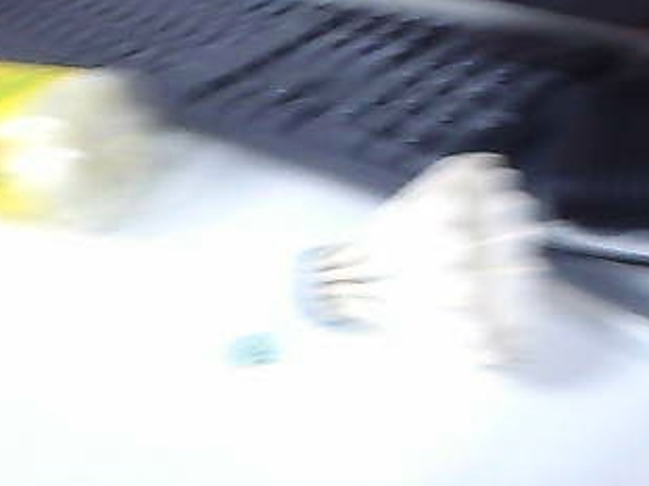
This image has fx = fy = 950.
[request] What's the depth of the point at (351, 115) in this frame? Use a full sentence.
[reply] The distance from the camera to the point at (351, 115) comes out to 40.2cm.
[request] What is the depth value of the point at (122, 217)? Use a full sentence.
[reply] From where the picture was taken, the point at (122, 217) is about 42.2cm away.
[request] distance between the point at (122, 217) and the point at (55, 284)? Use a full sentence.
[reply] The straight-line distance between the point at (122, 217) and the point at (55, 284) is 4.4cm.
